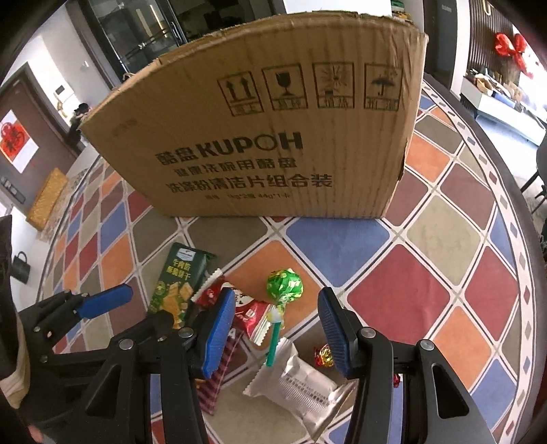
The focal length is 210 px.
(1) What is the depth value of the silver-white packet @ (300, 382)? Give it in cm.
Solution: 9.7 cm
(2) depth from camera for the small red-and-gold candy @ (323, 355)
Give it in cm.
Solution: 11.1 cm
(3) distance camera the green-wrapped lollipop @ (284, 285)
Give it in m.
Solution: 0.135 m
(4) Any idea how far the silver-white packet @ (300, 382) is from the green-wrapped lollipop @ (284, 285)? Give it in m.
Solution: 0.065 m
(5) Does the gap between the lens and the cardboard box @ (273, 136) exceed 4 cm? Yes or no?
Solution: Yes
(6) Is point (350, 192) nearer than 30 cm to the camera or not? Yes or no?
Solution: Yes
